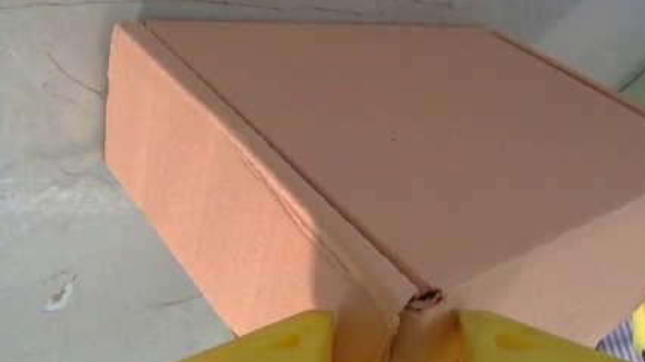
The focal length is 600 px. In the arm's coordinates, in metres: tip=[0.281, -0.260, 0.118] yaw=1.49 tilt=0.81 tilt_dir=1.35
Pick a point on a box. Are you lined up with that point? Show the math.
Box: pixel (415, 164)
Spot straight below the gripper: (265, 239)
Error right in the image ≈ 0.027 m
Error up in the image ≈ 0.010 m
Image right, in the arm's axes = (cos(yaw), sin(yaw)) = (cos(1.49), sin(1.49)) = (0.081, 0.997)
Image up, in the arm's axes = (-sin(yaw), cos(yaw)) = (-0.997, 0.081)
Move = error right * image right + error up * image up = 0.027 * (0.081, 0.997) + 0.010 * (-0.997, 0.081) = (-0.008, 0.028) m
Goal = tip + move = (0.281, -0.260) + (-0.008, 0.028) = (0.273, -0.232) m
Distance to move = sqrt((-0.008)^2 + 0.028^2) = 0.029 m
Lined up (within 0.02 m)? 0.029 >= 0.02, so no
